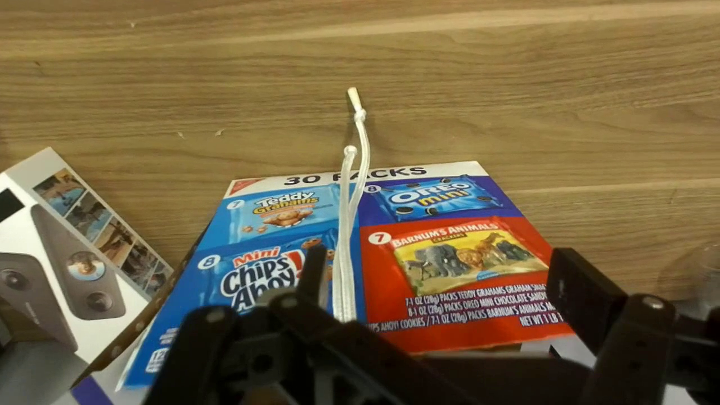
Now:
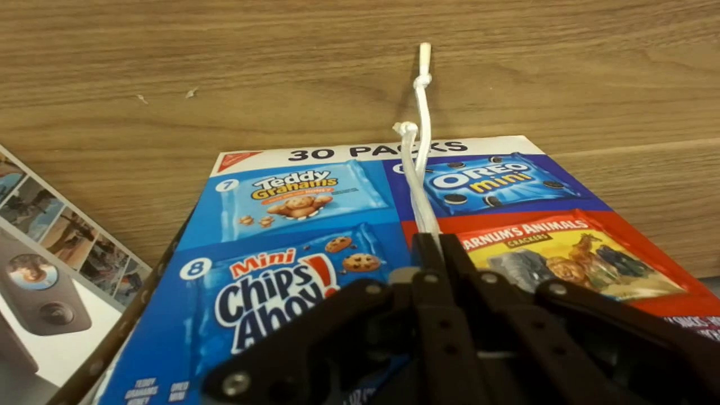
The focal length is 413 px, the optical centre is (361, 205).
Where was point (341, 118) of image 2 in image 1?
[335, 155]
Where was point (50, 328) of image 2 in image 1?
[93, 314]
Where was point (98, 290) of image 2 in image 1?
[134, 284]
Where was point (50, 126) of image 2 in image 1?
[109, 153]
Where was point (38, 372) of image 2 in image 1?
[77, 352]
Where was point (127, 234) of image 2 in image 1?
[158, 241]
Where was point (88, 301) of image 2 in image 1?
[125, 292]
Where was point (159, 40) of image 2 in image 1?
[198, 93]
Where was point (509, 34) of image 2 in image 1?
[466, 97]
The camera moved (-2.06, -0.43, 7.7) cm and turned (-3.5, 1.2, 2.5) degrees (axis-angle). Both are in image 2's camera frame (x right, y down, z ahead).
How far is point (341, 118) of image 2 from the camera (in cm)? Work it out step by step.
In image 1: (335, 155)
Lens distortion: small
With the camera's turn undone = (335, 155) rotated by (3.5, -1.2, -2.5) degrees = (323, 130)
Disparity in x = 323 - 341 = -18 px
Pixels from centre = 323 - 361 = -38 px
Depth = (focal length * move right - pixels from centre * move ahead) / disparity = (413 * (-2.06) - (-38) * 7.7) / (-18) = (-850.78 - (-292.6)) / (-18) = -558.18 / (-18) = 31.0 cm
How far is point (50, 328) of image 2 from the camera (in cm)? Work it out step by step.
In image 1: (93, 314)
Lens distortion: small
With the camera's turn undone = (93, 314) rotated by (3.5, -1.2, -2.5) degrees = (89, 300)
Disparity in x = 89 - 50 = 39 px
Pixels from centre = 89 - 361 = -272 px
Depth = (focal length * move right - pixels from centre * move ahead) / disparity = (413 * (-2.06) - (-272) * 7.7) / 39 = (-850.78 - (-2094.4)) / 39 = 1243.62 / 39 = 31.9 cm
